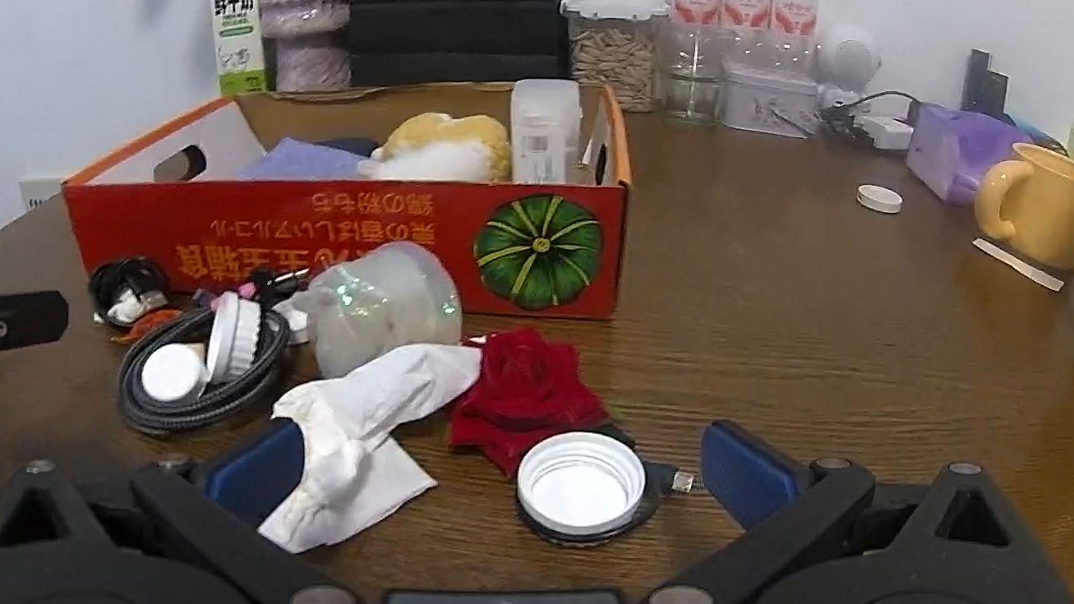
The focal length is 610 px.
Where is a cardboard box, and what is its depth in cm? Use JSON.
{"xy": [163, 199], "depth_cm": 29.4}
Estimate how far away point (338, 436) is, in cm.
20.8
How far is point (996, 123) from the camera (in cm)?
45.3
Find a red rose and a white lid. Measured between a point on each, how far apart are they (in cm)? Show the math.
Red rose: pixel (528, 395), depth ≈ 21.8 cm
White lid: pixel (578, 484), depth ≈ 19.6 cm
Offset in the image plane ≈ 3.1 cm
Depth offset = 21.8 − 19.6 = 2.2 cm
Total distance = √(offset in the image plane² + depth offset²) = √(3.1² + 2.2²) = 3.8 cm
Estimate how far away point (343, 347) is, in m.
0.228
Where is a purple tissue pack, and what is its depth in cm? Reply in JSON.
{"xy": [953, 146], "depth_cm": 44.5}
